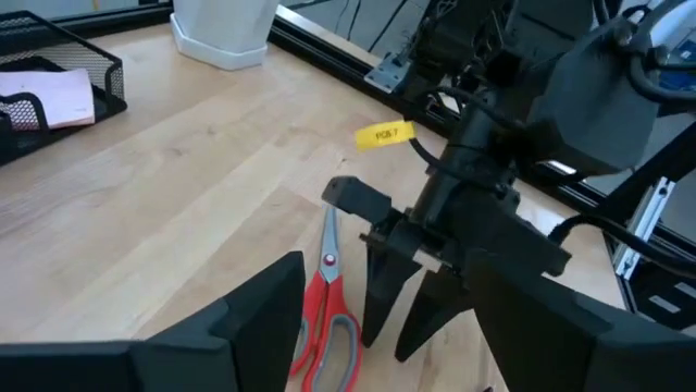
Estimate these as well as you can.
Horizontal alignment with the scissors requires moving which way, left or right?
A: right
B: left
B
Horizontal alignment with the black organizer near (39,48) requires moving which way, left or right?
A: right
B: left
B
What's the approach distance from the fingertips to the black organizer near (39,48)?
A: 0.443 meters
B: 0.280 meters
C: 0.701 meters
B
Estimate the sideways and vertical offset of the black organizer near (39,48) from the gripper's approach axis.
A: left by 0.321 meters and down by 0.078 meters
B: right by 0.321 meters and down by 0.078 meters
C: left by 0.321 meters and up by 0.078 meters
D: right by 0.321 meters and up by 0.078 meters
C
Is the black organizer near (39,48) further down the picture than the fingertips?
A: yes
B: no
B
